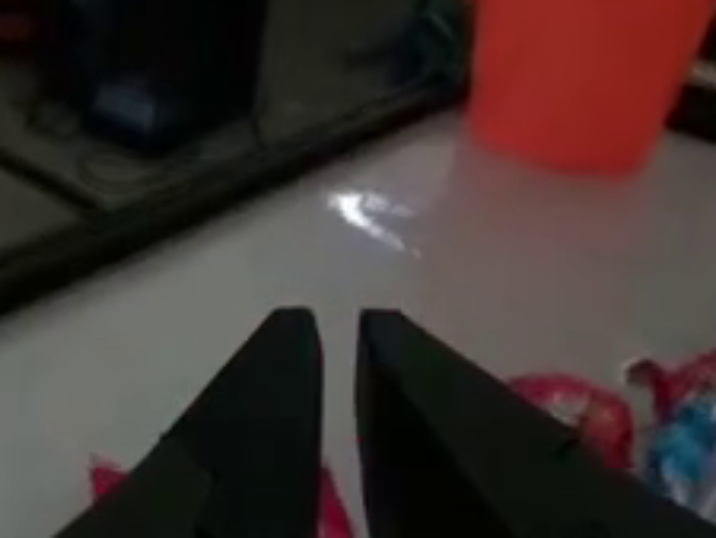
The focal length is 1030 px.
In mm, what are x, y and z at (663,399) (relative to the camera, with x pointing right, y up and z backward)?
(114, -48, -407)

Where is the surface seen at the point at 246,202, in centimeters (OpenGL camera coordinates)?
(-5.6, 3.4, -51.2)

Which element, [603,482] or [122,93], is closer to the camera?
[603,482]

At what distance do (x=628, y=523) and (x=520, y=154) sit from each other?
0.562m

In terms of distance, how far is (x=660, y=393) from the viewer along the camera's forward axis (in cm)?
41.0

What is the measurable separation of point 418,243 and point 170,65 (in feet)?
6.594

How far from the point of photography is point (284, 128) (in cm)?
271.0

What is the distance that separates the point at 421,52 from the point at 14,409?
443 mm

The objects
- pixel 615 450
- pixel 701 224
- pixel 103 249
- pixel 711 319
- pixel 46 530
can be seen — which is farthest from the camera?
pixel 701 224

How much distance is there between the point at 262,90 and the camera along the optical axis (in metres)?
2.940

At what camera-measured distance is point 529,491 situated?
7.0 centimetres

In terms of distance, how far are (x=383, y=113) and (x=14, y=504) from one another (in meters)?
0.364

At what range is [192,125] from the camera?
2.555 m

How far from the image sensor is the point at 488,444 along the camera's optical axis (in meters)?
0.076

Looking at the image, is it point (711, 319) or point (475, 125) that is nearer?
point (711, 319)

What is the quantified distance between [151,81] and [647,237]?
203.9 cm

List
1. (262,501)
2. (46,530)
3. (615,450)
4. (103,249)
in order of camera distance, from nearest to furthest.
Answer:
(262,501) < (46,530) < (615,450) < (103,249)

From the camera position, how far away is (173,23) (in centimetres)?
235.3

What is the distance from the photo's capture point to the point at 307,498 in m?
0.070

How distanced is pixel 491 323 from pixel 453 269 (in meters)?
0.046

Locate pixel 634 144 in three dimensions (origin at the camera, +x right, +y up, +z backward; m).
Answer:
(0.159, 0.073, -0.610)

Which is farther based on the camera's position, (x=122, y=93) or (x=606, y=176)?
(x=122, y=93)

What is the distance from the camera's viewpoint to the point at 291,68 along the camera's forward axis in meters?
3.138
